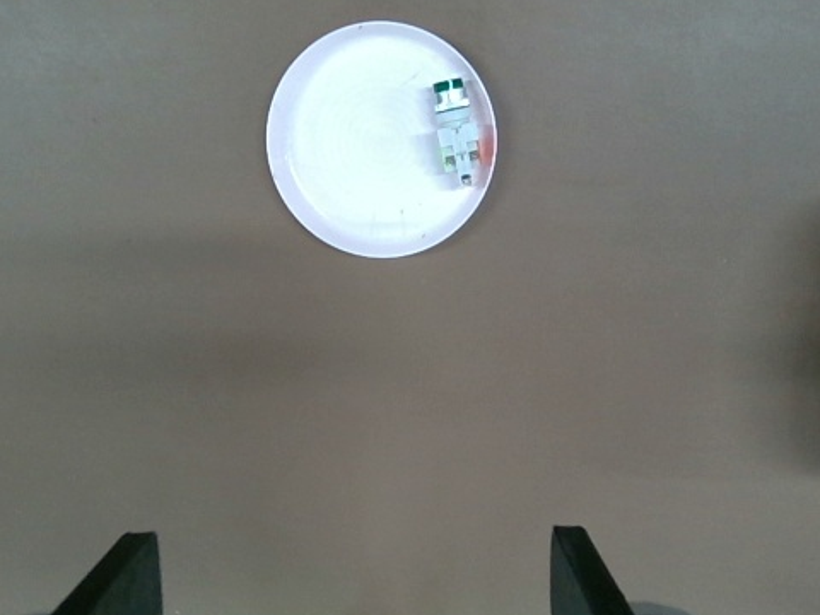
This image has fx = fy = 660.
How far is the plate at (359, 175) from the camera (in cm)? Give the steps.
True size ≈ 18.8 cm
Edge pixels: (381, 21), (381, 257)
Apparent size = 257 - 21 = 236 px
Distance = focal length · true size / apparent size = 660 · 18.8 / 236 = 52.6 cm
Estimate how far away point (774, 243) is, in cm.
54.8
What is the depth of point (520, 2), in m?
0.514
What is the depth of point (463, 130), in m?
0.507
